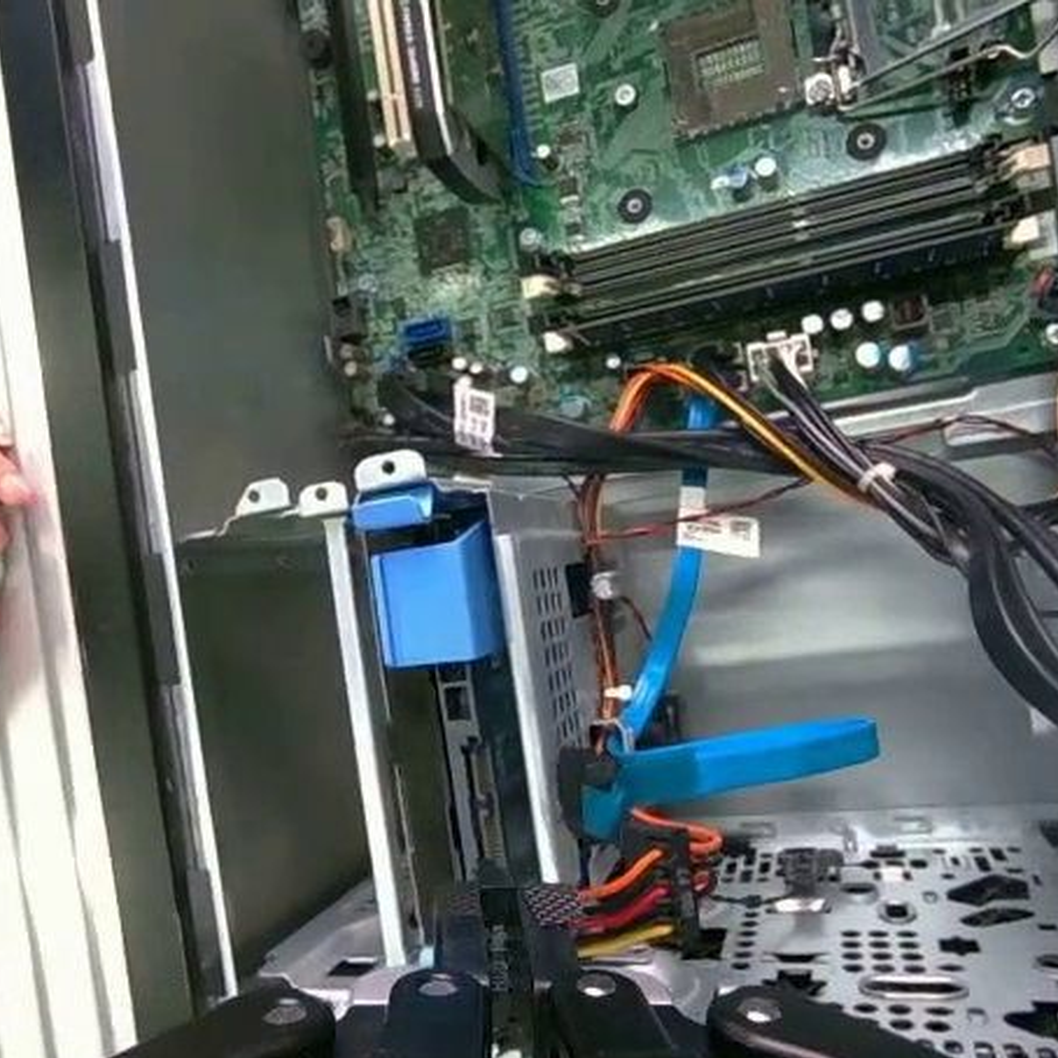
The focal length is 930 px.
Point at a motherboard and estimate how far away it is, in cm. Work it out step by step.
Pixel: (579, 192)
Opposite edges: (327, 210), (1056, 210)
Size in the image = 1056 - 327 = 729 px
Real size ≈ 25.1 cm
Depth = focal length × real size / size in the image = 930 × 25.1 / 729 = 32.0 cm
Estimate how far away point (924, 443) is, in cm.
30.4
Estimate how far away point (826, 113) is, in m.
0.301
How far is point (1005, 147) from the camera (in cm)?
27.4
